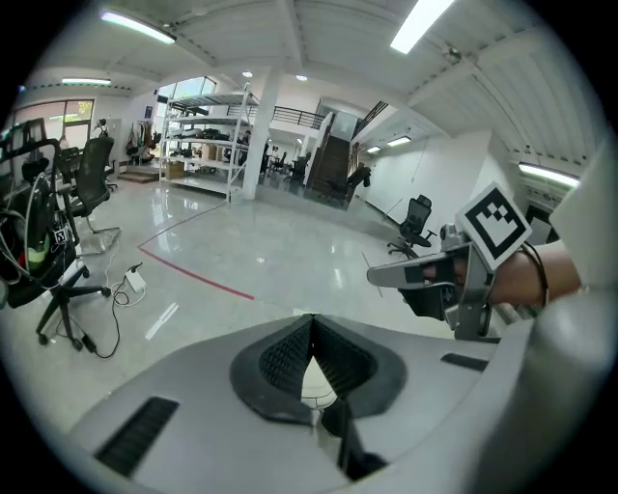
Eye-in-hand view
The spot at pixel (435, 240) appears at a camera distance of 2.1 m.
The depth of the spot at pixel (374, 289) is 1.4 m.
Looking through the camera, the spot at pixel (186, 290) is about 0.8 m away.
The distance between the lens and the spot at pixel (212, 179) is 2.6 m.
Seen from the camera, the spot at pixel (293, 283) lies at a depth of 1.2 m.
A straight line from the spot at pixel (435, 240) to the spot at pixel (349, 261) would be 1.9 m long.
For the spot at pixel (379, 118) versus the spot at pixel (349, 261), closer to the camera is the spot at pixel (349, 261).
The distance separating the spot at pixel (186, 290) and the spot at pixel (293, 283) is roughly 0.8 m.
